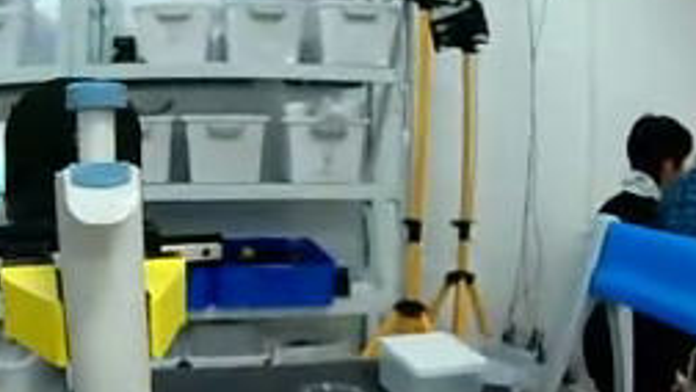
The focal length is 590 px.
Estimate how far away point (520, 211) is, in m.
2.68
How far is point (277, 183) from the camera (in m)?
2.02
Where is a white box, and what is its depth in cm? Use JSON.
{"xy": [225, 144], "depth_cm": 196.4}
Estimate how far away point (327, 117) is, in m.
1.90
